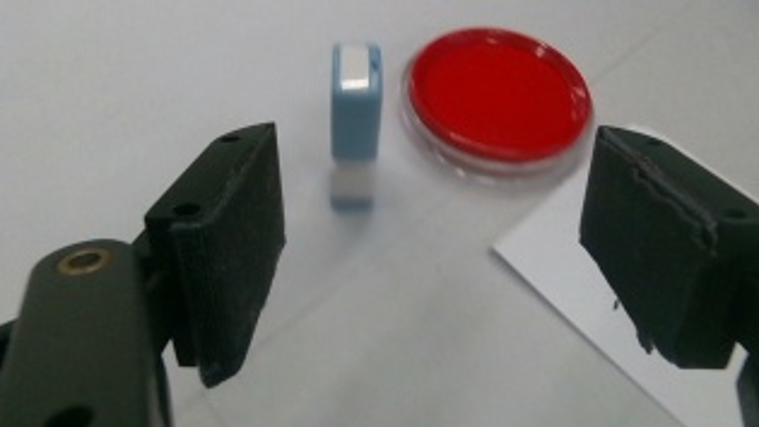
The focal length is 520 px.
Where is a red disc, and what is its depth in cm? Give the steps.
Pixel: (497, 90)
Edges: (413, 67), (587, 125)
Apparent size = √((587 - 413)² + (125 - 67)²) = 183 px
Real size ≈ 7.4 cm
Depth = focal length · real size / apparent size = 520 · 7.4 / 183 = 21.0 cm
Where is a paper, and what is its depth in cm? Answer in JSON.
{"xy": [540, 249], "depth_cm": 18.8}
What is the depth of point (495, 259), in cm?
18.5
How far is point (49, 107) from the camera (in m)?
0.207
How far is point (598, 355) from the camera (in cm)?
16.7
